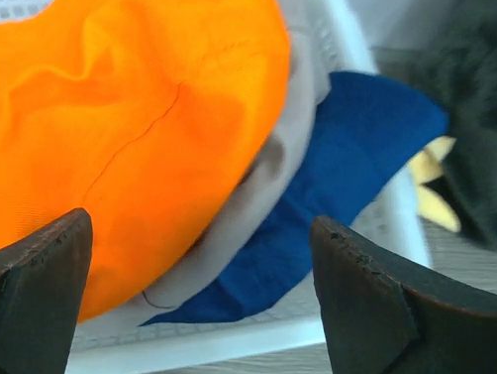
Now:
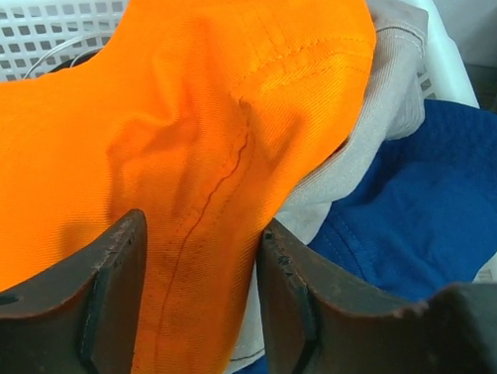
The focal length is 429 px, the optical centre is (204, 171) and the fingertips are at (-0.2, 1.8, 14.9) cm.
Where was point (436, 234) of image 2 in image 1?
[312, 182]
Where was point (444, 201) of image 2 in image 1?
[322, 152]
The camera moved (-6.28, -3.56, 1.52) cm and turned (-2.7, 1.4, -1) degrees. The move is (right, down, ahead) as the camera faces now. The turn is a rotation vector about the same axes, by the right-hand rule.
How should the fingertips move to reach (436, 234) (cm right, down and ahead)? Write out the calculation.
Match in image 1: (312, 182)
Lens distortion: small
With the camera's turn undone = (312, 182) rotated by (2.7, -1.4, 1) degrees = (301, 164)
Shift in x = 301 − 436 = -135 px
Pixels from centre = 301 − 204 = 97 px
Depth = (focal length × move right − pixels from centre × move ahead) / shift = (429 × (-6.28) − 97 × 1.52) / (-135) = (-2694.12 − 147.44) / (-135) = -2841.56 / (-135) = 21.0 cm
Right of the camera = (x − centre x) × depth / focal length = (436 − 204) × 21.0 / 429 = 11.4 cm
Down from the camera = (y − centre y) × depth / focal length = (234 − 171) × 21.0 / 429 = 3.1 cm
Offset = (right, down, depth) − fingertips = (11.4, 3.1, 21.0) − (-0.2, 1.8, 14.9) = (11.6, 1.3, 6.1) cm
Between the fingers? no
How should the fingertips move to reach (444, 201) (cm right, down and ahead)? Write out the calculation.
Match in image 1: (322, 152)
Lens distortion: small
With the camera's turn undone = (322, 152) rotated by (2.7, -1.4, 1) degrees = (312, 134)
Shift in x = 312 − 444 = -132 px
Pixels from centre = 312 − 204 = 108 px
Depth = (focal length × move right − pixels from centre × move ahead) / shift = (429 × (-6.28) − 108 × 1.52) / (-132) = (-2694.12 − 164.16) / (-132) = -2858.28 / (-132) = 21.7 cm
Right of the camera = (x − centre x) × depth / focal length = (444 − 204) × 21.7 / 429 = 12.1 cm
Down from the camera = (y − centre y) × depth / focal length = (201 − 171) × 21.7 / 429 = 1.5 cm
Offset = (right, down, depth) − fingertips = (12.1, 1.5, 21.7) − (-0.2, 1.8, 14.9) = (12.3, -0.3, 6.8) cm
Between the fingers? no
